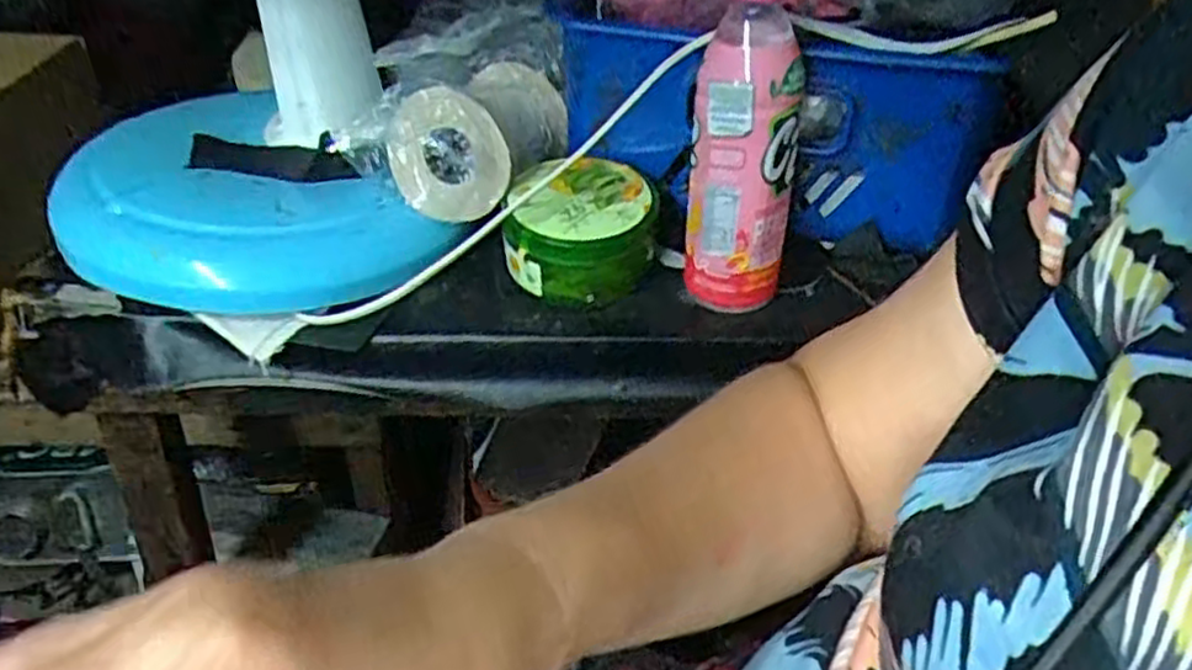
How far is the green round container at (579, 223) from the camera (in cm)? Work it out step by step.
Edges: (501, 229), (657, 229)
True span ≈ 10.6 cm
Span in the image = 657 − 501 = 156 px
Focal length ≈ 860 px
Distance = focal length × true span ÷ span in the image = 860 × 10.6 ÷ 156 = 58.4 cm
